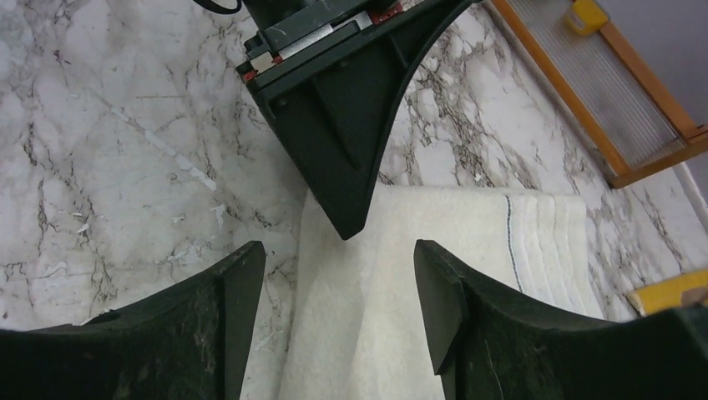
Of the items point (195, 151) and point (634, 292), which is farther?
point (634, 292)

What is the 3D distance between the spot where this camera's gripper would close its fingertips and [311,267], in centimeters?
9.4

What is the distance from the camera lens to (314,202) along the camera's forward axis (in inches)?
9.91

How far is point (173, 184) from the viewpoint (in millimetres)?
240

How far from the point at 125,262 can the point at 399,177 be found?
205 mm

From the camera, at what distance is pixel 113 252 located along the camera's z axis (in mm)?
213

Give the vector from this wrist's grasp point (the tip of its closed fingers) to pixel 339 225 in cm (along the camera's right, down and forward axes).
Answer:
(-0.2, -0.7, 2.8)

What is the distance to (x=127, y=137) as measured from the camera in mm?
241

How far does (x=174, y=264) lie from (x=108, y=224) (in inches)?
1.80

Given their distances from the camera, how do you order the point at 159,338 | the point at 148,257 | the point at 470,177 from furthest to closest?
the point at 470,177, the point at 148,257, the point at 159,338

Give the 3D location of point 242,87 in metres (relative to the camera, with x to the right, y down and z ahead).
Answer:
(-0.090, -0.091, 0.285)

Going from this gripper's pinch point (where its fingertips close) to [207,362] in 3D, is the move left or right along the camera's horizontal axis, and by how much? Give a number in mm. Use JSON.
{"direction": "left", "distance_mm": 30}

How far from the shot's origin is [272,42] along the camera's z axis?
148mm

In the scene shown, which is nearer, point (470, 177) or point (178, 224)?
point (178, 224)

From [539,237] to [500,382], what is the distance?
276 millimetres

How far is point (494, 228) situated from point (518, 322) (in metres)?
0.250

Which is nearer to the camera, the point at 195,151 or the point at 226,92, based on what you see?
the point at 195,151

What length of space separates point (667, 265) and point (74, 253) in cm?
51.5

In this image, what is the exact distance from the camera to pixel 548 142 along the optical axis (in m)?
0.385

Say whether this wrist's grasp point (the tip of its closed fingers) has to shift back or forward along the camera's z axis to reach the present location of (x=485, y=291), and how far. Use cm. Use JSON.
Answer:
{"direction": "back", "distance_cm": 6.0}

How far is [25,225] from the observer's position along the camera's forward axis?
20.4cm

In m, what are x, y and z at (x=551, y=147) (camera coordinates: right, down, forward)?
(0.207, -0.059, 0.383)

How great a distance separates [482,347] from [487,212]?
236 mm

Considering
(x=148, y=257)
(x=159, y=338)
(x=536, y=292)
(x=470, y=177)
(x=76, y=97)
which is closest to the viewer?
(x=159, y=338)

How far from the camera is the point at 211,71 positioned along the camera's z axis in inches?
11.10

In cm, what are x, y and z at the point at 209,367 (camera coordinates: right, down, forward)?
(-3.7, 4.1, 9.0)

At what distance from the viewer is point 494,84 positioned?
15.41 inches
